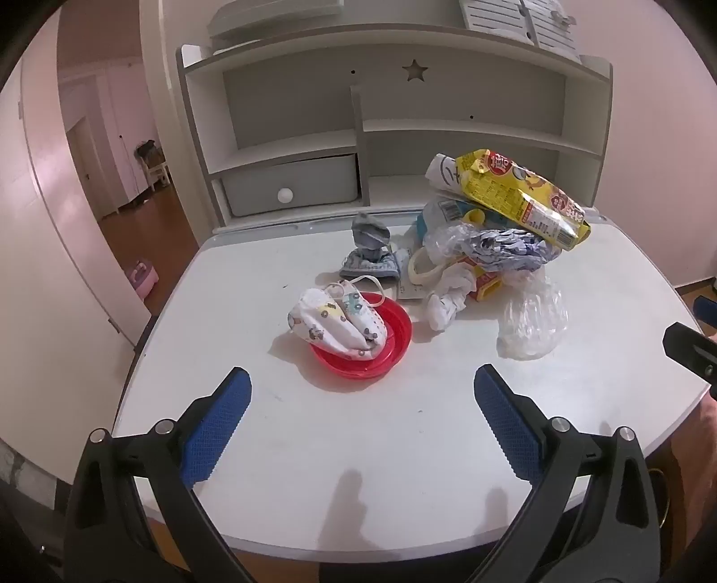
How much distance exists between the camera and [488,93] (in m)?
0.41

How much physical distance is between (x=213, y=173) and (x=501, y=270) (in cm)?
43.3

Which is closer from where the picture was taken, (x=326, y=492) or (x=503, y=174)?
(x=326, y=492)

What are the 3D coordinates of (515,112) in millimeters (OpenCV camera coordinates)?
(332, -384, 427)

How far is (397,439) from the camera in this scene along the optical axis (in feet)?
0.58

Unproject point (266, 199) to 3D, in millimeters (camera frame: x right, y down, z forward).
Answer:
(-158, -157, 433)

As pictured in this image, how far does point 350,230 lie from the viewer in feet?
1.26

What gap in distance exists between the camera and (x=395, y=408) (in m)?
0.20

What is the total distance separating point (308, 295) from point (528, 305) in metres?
0.20

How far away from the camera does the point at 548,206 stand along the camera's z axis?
0.22m

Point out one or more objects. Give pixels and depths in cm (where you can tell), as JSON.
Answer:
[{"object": "patterned face mask", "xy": [335, 323], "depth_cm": 21.4}, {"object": "crumpled blue-white wrapper", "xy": [506, 246], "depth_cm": 21.6}, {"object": "twisted white tissue", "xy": [447, 298], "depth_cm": 23.8}, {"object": "yellow snack bag", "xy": [524, 197], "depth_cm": 22.3}, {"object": "doorway", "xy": [115, 148]}, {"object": "clear plastic bag", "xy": [530, 323]}]

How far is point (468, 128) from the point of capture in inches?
14.60

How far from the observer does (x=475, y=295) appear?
0.867 ft

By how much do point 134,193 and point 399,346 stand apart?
4.57 metres

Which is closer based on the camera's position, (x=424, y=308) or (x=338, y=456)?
(x=338, y=456)

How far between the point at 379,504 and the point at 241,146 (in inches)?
23.97

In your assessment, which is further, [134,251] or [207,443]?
[134,251]

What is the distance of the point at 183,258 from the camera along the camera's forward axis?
1655mm
